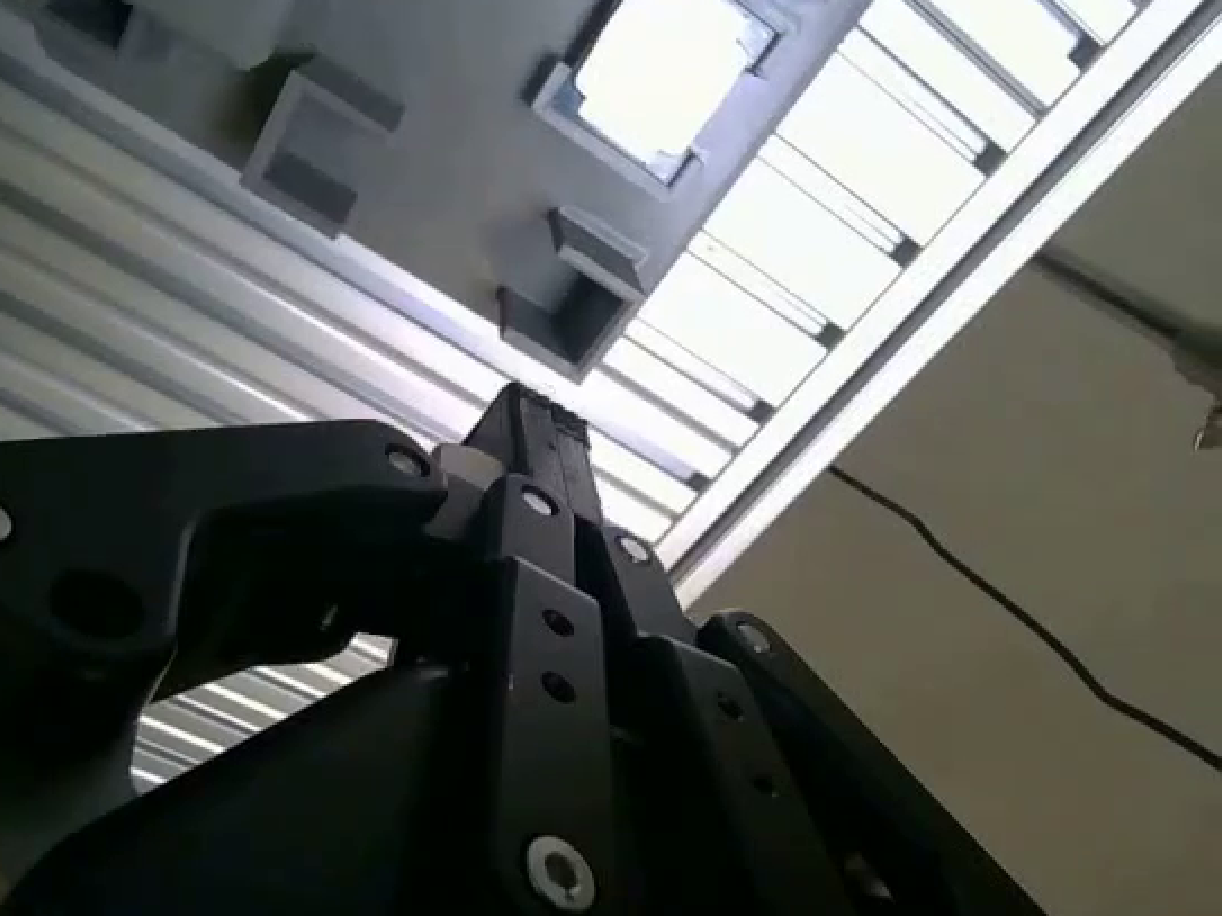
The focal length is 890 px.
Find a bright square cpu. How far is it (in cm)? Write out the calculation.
Position in the image: (671, 57)
Endpoints: (606, 25), (719, 106)
Apparent size = √((719 − 606)² + (106 − 25)²) = 139 px
Physical size ≈ 4.3 cm
Depth = focal length × physical size / apparent size = 890 × 4.3 / 139 = 27.5 cm
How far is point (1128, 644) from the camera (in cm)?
113.6
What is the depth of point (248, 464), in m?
0.10
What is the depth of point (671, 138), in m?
0.28
